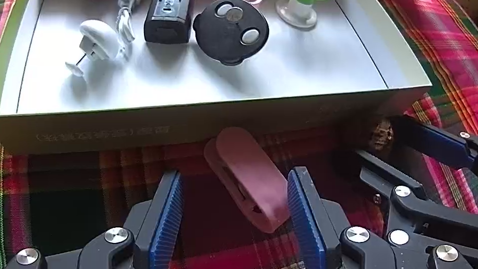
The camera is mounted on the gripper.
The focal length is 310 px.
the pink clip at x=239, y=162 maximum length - 5 cm
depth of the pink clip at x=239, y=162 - 13 cm
